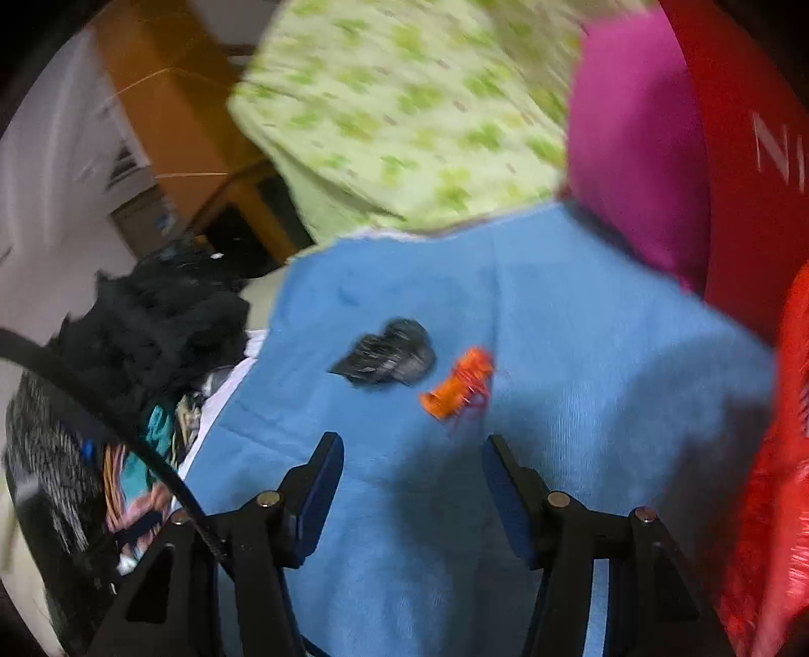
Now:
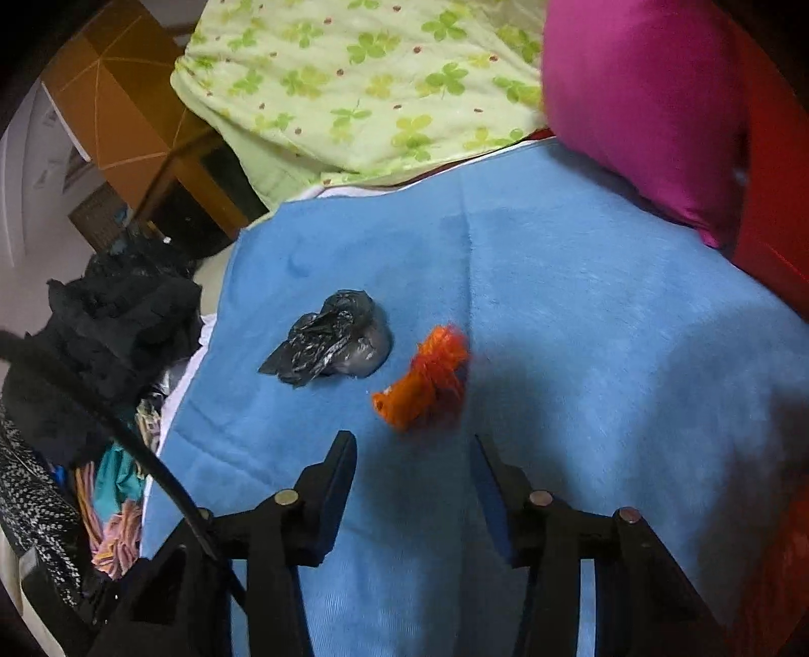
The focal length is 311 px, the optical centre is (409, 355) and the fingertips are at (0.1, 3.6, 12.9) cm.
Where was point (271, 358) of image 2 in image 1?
[339, 361]
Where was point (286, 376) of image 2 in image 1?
[353, 376]
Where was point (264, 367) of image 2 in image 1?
[333, 368]
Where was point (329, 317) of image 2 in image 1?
[390, 335]
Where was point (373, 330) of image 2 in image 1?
[424, 348]
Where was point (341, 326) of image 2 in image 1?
[397, 343]
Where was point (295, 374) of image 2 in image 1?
[360, 375]
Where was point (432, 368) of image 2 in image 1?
[468, 375]
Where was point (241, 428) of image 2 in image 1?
[294, 422]
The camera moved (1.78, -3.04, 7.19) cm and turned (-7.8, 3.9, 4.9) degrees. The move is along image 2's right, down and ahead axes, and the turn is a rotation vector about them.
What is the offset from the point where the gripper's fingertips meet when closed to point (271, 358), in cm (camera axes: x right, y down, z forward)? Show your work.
Same point in image 1: (339, 361)
Lens distortion: too large to triangulate
Depth ~ 23.3 cm
Right of the camera ~ -11.2 cm
Down from the camera ~ 0.3 cm
From the fingertips = (right, down, depth) - fingertips = (-11.2, 0.3, 23.3) - (0.1, 3.6, 12.9) = (-11.3, -3.3, 10.4) cm
Is that point where the fingertips would close? no
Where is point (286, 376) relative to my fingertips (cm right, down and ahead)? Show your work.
Same point in image 1: (353, 376)
Lens distortion: too large to triangulate
Depth ~ 21.6 cm
Right of the camera ~ -9.1 cm
Down from the camera ~ 1.6 cm
From the fingertips = (right, down, depth) - fingertips = (-9.1, 1.6, 21.6) - (0.1, 3.6, 12.9) = (-9.2, -2.0, 8.7) cm
Is that point where the fingertips would close? no
